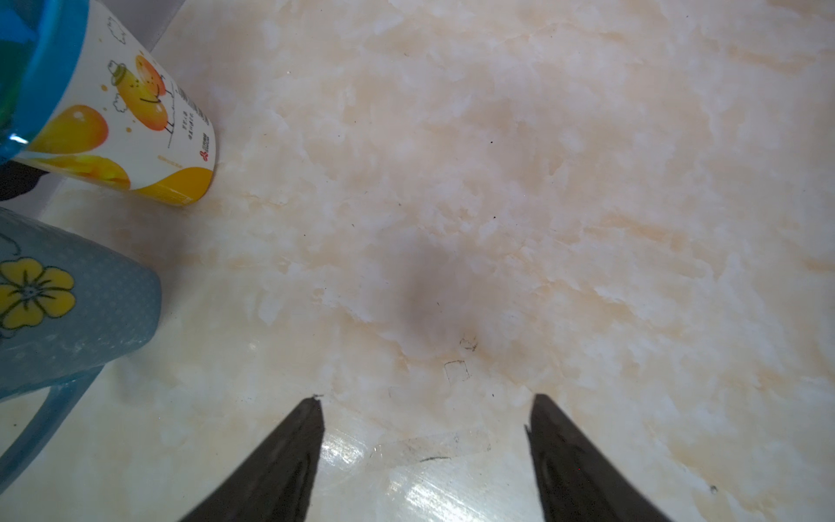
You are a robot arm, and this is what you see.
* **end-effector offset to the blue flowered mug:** 14.7 centimeters left, 1.5 centimeters up and 4.2 centimeters forward
